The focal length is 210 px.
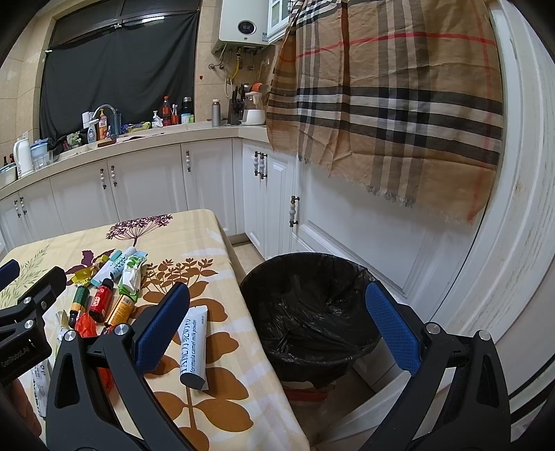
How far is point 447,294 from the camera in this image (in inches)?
11.88

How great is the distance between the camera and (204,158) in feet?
3.613

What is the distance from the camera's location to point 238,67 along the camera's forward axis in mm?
1310

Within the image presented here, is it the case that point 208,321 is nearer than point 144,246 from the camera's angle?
Yes

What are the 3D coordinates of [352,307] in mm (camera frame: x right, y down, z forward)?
(162, 186, 426)

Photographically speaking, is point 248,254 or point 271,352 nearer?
point 271,352

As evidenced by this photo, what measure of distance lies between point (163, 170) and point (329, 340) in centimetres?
110.7

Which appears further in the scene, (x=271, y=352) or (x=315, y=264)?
(x=315, y=264)

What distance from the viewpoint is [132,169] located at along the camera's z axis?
36.38 inches

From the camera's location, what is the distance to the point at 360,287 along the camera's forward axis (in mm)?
412

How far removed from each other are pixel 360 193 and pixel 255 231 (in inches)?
32.45

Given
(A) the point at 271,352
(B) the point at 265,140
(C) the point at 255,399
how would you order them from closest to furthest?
(C) the point at 255,399, (A) the point at 271,352, (B) the point at 265,140

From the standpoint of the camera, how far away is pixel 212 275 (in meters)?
0.291

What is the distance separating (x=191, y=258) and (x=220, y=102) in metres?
1.541

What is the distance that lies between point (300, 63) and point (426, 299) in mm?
673

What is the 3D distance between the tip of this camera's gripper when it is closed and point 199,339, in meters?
0.116

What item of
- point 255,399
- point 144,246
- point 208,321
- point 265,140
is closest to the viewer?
point 255,399

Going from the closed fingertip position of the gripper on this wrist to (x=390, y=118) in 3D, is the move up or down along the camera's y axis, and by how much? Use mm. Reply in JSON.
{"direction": "up", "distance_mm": 221}

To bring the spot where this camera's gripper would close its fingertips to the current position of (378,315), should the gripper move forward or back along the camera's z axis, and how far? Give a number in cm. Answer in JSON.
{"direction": "back", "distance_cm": 3.5}

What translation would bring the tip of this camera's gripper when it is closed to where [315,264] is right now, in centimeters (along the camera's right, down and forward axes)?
(8.1, 5.6, 34.1)

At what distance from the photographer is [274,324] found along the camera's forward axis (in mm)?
416

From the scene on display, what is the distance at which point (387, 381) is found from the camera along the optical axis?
0.443 m

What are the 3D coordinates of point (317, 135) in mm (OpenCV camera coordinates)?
(95, -217, 490)

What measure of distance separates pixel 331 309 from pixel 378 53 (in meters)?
0.549

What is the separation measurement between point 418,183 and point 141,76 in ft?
6.141

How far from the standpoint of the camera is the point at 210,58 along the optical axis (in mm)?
1241

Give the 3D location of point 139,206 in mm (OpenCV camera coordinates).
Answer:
(-787, -98, 1025)
